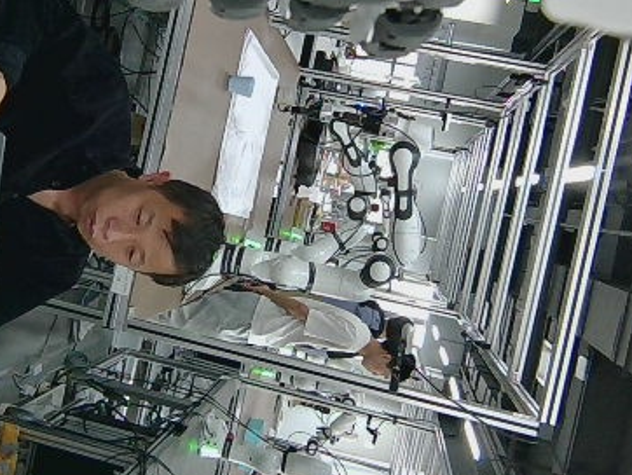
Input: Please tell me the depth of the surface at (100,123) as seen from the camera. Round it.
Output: Roughly 4 ft.
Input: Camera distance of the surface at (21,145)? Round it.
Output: 4 ft or so.
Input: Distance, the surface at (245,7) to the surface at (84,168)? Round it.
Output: ~4 ft
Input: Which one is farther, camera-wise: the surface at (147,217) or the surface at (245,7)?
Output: The surface at (147,217), I'd say.
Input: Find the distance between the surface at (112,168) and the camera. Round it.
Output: Looks like 4 ft.
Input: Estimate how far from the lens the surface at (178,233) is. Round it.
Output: That's 4 ft.
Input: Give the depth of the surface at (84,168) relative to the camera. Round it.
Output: Looks like 4 ft.
